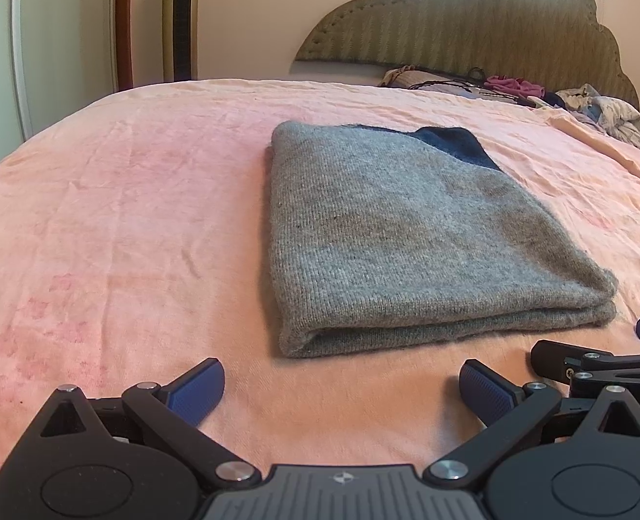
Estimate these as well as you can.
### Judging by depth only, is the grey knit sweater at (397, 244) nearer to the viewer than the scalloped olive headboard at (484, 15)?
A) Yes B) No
A) Yes

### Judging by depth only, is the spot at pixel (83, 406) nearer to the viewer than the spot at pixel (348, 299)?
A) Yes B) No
A) Yes

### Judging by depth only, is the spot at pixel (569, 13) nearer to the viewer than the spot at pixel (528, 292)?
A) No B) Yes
A) No

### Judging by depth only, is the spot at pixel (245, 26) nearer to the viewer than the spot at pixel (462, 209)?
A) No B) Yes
A) No

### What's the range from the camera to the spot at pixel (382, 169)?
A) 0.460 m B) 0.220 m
B) 0.220 m

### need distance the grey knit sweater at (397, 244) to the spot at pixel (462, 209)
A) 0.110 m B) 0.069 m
B) 0.069 m

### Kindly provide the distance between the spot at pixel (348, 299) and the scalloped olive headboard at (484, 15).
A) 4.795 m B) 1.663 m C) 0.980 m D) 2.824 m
B) 1.663 m

